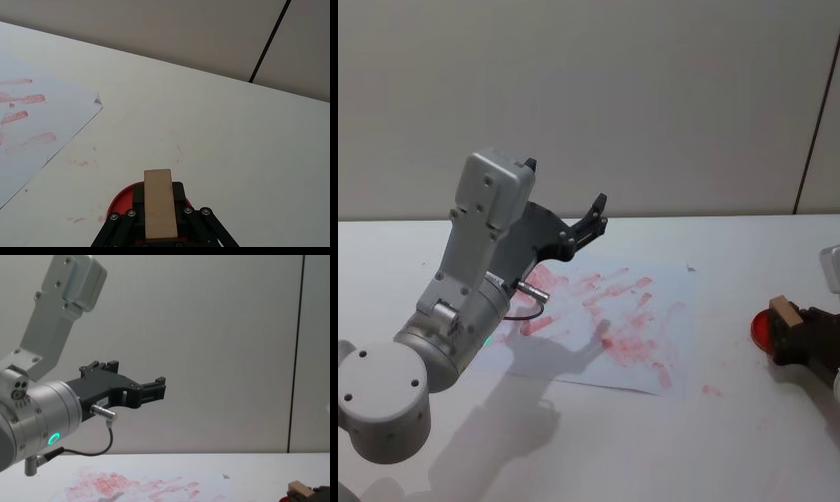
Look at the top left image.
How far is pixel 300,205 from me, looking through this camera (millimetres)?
The z-distance from the camera to pixel 300,205 is 210 millimetres.
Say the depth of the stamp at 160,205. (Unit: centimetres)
From the lens, the stamp at 160,205 is about 14.9 centimetres away.
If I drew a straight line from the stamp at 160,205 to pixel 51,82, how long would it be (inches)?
From the stamp at 160,205 to pixel 51,82 it is 7.8 inches.
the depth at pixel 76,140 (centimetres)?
The distance from the camera to pixel 76,140 is 22.5 centimetres.
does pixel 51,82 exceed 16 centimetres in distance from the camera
yes
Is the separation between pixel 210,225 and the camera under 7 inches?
yes
